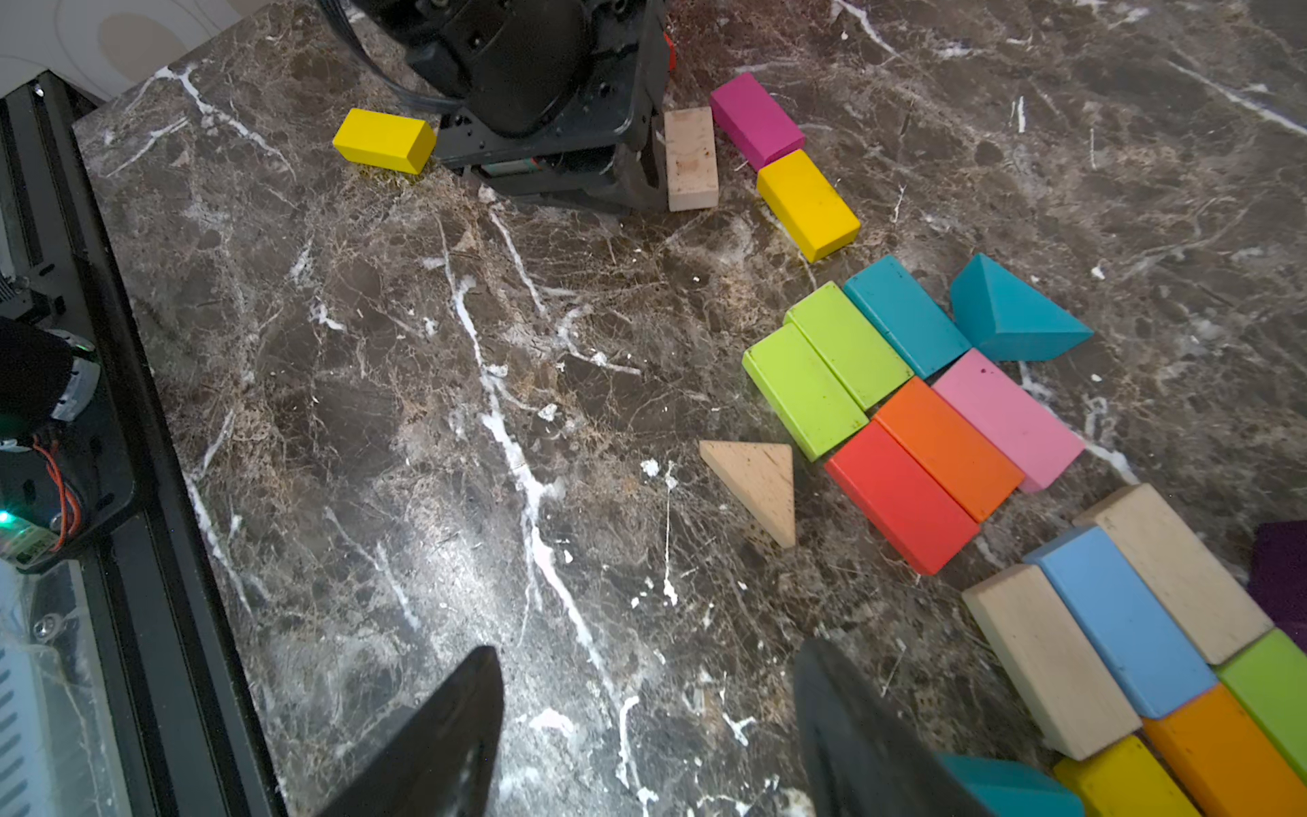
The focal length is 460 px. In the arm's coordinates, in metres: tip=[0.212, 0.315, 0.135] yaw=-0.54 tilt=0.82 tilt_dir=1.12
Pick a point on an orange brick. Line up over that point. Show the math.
Orange brick: pixel (947, 448)
Where the gripper would land: (678, 623)
Error right in the image ≈ 0.123 m
Error up in the image ≈ 0.071 m
Image right, in the arm's axes = (cos(yaw), sin(yaw)) = (cos(-0.54), sin(-0.54)) = (0.858, -0.514)
Image up, in the arm's axes = (-sin(yaw), cos(yaw)) = (0.514, 0.858)
Move = error right × image right + error up × image up = 0.123 × (0.858, -0.514) + 0.071 × (0.514, 0.858) = (0.142, -0.002) m
New position = tip + move = (0.212, 0.315) + (0.142, -0.002) = (0.354, 0.313) m
Distance to move = √(0.142² + (-0.002)²) = 0.142 m
Lined up already (within 0.02 m)? 0.142 ≥ 0.02, so no
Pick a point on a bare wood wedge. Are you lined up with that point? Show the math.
Bare wood wedge: pixel (758, 489)
Where the gripper would land: (678, 623)
Error right in the image ≈ 0.036 m
Error up in the image ≈ 0.052 m
Image right, in the arm's axes = (cos(yaw), sin(yaw)) = (cos(-0.54), sin(-0.54)) = (0.858, -0.514)
Image up, in the arm's axes = (-sin(yaw), cos(yaw)) = (0.514, 0.858)
Move = error right × image right + error up × image up = 0.036 × (0.858, -0.514) + 0.052 × (0.514, 0.858) = (0.058, 0.026) m
New position = tip + move = (0.212, 0.315) + (0.058, 0.026) = (0.270, 0.341) m
Distance to move = √(0.058² + 0.026²) = 0.064 m
Lined up (within 0.02 m)? 0.064 ≥ 0.02, so no
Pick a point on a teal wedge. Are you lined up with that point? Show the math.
Teal wedge: pixel (1012, 315)
Where the gripper would land: (678, 623)
Error right in the image ≈ 0.153 m
Error up in the image ≈ 0.123 m
Image right, in the arm's axes = (cos(yaw), sin(yaw)) = (cos(-0.54), sin(-0.54)) = (0.858, -0.514)
Image up, in the arm's axes = (-sin(yaw), cos(yaw)) = (0.514, 0.858)
Move = error right × image right + error up × image up = 0.153 × (0.858, -0.514) + 0.123 × (0.514, 0.858) = (0.194, 0.027) m
New position = tip + move = (0.212, 0.315) + (0.194, 0.027) = (0.406, 0.342) m
Distance to move = √(0.194² + 0.027²) = 0.196 m
Lined up (within 0.02 m)? 0.196 ≥ 0.02, so no
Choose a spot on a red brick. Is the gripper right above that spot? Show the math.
Red brick: pixel (903, 495)
Where the gripper would land: (678, 623)
Error right in the image ≈ 0.101 m
Error up in the image ≈ 0.051 m
Image right, in the arm's axes = (cos(yaw), sin(yaw)) = (cos(-0.54), sin(-0.54)) = (0.858, -0.514)
Image up, in the arm's axes = (-sin(yaw), cos(yaw)) = (0.514, 0.858)
Move = error right × image right + error up × image up = 0.101 × (0.858, -0.514) + 0.051 × (0.514, 0.858) = (0.113, -0.008) m
New position = tip + move = (0.212, 0.315) + (0.113, -0.008) = (0.325, 0.307) m
Distance to move = √(0.113² + (-0.008)²) = 0.113 m
Lined up (within 0.02 m)? 0.113 ≥ 0.02, so no
